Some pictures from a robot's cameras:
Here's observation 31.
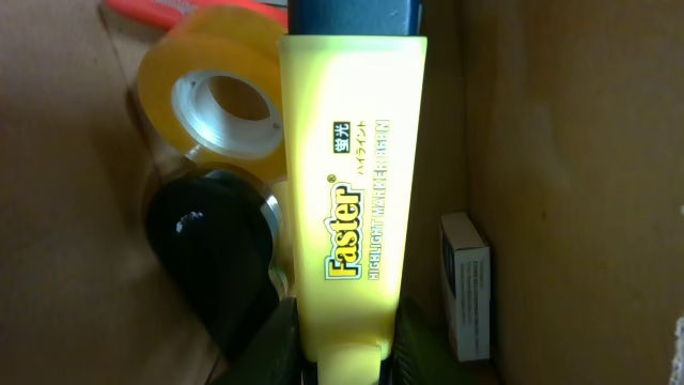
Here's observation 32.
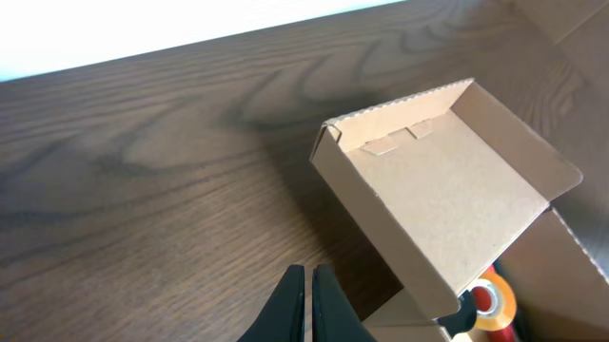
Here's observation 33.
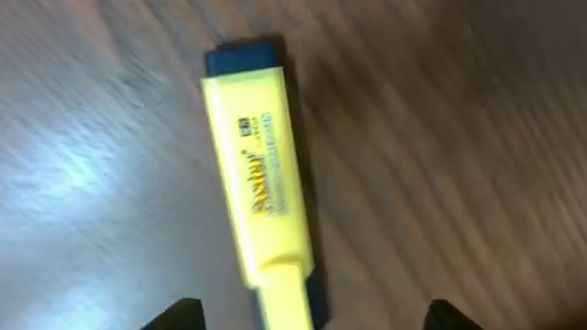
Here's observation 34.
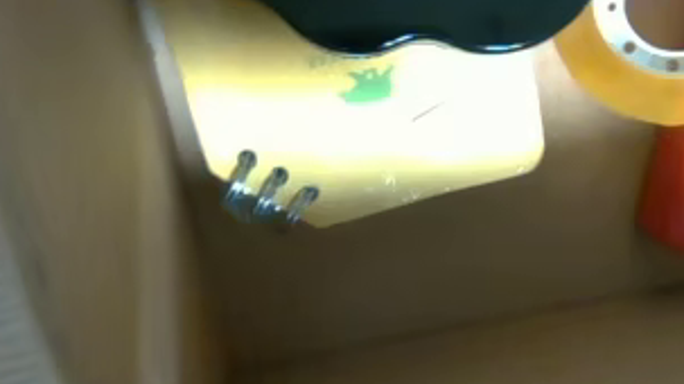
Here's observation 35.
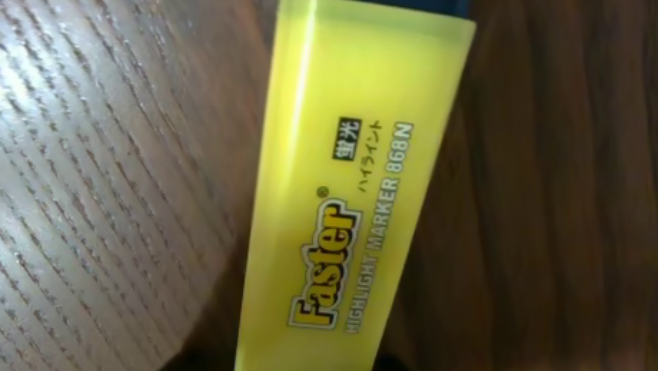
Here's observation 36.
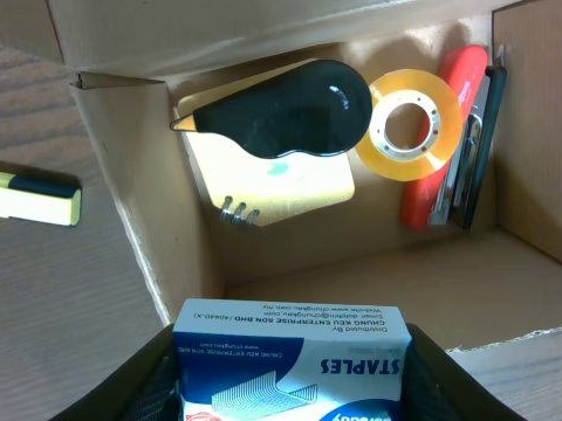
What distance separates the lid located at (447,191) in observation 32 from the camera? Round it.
26 centimetres

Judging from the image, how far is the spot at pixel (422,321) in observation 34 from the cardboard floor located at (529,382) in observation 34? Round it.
4 centimetres

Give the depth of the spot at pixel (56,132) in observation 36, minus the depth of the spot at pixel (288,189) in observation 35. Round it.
14 centimetres

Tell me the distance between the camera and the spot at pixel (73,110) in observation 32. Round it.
26 centimetres

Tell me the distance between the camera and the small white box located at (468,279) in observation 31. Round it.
13 centimetres

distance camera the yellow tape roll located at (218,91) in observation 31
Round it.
11 centimetres

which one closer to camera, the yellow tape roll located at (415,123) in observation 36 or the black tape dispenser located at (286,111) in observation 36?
the black tape dispenser

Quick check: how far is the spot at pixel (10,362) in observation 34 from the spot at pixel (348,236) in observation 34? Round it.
10 centimetres

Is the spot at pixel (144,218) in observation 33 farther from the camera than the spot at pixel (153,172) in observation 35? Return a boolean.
true

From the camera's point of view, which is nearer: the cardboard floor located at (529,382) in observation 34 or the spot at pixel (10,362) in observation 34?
the cardboard floor located at (529,382) in observation 34

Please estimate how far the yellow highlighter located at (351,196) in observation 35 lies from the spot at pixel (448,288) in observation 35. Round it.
4 centimetres

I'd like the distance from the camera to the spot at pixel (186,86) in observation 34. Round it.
17 centimetres

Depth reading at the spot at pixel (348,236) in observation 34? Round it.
19 centimetres

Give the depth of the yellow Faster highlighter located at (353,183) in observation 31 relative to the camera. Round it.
6 centimetres

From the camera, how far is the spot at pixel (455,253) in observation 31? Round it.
12 centimetres

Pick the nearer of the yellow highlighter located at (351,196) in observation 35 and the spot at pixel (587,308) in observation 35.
the yellow highlighter located at (351,196) in observation 35

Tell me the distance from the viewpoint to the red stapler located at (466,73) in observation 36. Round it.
19 centimetres

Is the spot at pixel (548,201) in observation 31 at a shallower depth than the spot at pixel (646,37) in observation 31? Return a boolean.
false

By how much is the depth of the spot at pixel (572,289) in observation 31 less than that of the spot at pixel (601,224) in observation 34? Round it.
12 centimetres

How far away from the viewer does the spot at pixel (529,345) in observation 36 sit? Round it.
28 centimetres

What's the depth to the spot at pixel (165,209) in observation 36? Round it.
16 centimetres

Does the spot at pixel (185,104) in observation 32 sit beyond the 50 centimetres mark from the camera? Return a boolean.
false

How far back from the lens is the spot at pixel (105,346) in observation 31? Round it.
11 centimetres

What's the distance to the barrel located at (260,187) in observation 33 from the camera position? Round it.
14 centimetres

